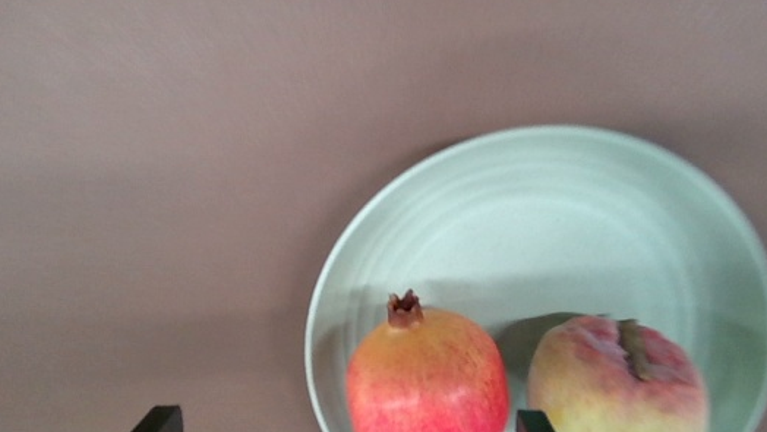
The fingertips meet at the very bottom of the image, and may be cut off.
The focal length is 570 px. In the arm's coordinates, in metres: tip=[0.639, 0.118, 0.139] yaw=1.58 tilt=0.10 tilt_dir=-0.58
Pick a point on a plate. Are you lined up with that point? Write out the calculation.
Plate: pixel (515, 227)
Where the gripper would land: (381, 283)
Gap right in the image ≈ 0.068 m
Gap up in the image ≈ 0.027 m
Image right, in the arm's axes = (cos(yaw), sin(yaw)) = (cos(1.58), sin(1.58)) = (-0.009, 1.000)
Image up, in the arm's axes = (-sin(yaw), cos(yaw)) = (-1.000, -0.009)
Move = gap right × image right + gap up × image up = 0.068 × (-0.009, 1.000) + 0.027 × (-1.000, -0.009) = (-0.028, 0.068) m
Target = tip + move = (0.639, 0.118) + (-0.028, 0.068) = (0.611, 0.186) m
Length of the move = √((-0.028)² + 0.068²) = 0.074 m
Lined up (within 0.02 m)? 0.074 ≥ 0.02, so no
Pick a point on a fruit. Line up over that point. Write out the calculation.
Fruit: pixel (425, 375)
Where the gripper would land: (381, 283)
Gap right in the image ≈ 0.021 m
Gap up in the image ≈ -0.019 m
Image right, in the arm's axes = (cos(yaw), sin(yaw)) = (cos(1.58), sin(1.58)) = (-0.009, 1.000)
Image up, in the arm's axes = (-sin(yaw), cos(yaw)) = (-1.000, -0.009)
Move = gap right × image right + gap up × image up = 0.021 × (-0.009, 1.000) + (-0.019) × (-1.000, -0.009) = (0.019, 0.021) m
Target = tip + move = (0.639, 0.118) + (0.019, 0.021) = (0.658, 0.139) m
Length of the move = √(0.019² + 0.021²) = 0.028 m
Lined up before moving (within 0.02 m)? 0.028 ≥ 0.02, so no
